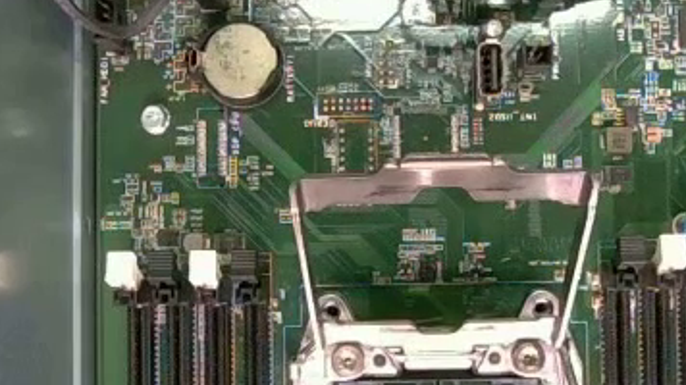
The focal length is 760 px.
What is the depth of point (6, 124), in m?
0.165
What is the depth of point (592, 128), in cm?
20.4
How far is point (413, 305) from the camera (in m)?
0.202
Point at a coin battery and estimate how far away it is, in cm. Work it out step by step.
Pixel: (239, 62)
Edges: (212, 35), (272, 94)
Apparent size = √((272 − 212)² + (94 − 35)²) = 84 px
Real size ≈ 2.3 cm
Distance = focal length × real size ÷ apparent size = 760 × 2.3 ÷ 84 = 20.8 cm
